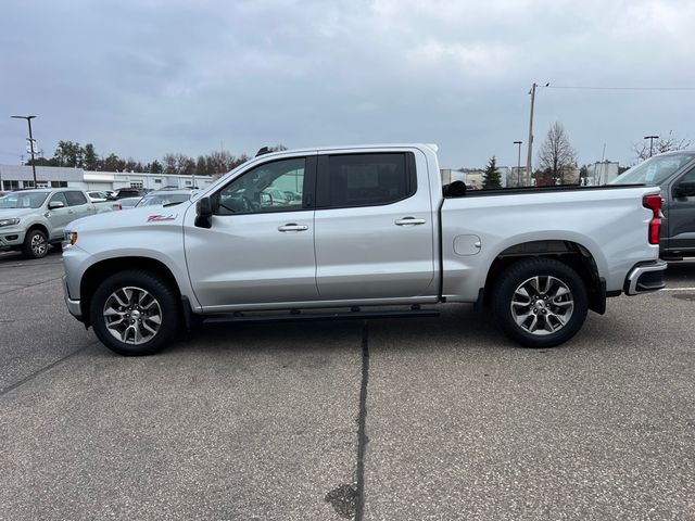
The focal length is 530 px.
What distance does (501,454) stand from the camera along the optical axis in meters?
3.18

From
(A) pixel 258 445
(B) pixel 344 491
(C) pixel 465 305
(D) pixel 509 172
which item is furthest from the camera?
(D) pixel 509 172

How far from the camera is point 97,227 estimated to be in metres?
5.07

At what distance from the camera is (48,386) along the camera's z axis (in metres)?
4.53

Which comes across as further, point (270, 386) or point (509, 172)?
point (509, 172)

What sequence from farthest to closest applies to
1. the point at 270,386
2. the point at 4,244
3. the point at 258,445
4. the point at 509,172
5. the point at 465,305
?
the point at 509,172, the point at 4,244, the point at 465,305, the point at 270,386, the point at 258,445

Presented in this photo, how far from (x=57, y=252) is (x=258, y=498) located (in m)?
15.2

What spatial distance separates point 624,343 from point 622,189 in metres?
1.49

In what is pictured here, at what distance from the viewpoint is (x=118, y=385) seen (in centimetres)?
448

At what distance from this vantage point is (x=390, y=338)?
5559mm

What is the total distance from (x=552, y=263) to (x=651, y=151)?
129ft

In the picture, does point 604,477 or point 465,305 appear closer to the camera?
point 604,477

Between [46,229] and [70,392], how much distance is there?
11.3 metres

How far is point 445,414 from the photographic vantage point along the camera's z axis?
373cm

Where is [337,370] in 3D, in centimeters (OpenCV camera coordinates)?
(-9, 97, 465)

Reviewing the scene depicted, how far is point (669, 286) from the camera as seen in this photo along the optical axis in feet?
25.2

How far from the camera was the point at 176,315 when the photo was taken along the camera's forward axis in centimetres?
507

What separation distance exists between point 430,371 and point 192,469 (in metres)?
2.18

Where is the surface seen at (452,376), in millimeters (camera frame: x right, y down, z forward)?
(883, 975, 4438)

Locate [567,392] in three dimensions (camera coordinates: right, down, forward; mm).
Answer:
(1676, 1005, 4012)

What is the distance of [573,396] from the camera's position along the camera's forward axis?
12.9ft

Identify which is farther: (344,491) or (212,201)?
(212,201)

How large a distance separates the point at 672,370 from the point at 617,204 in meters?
1.51
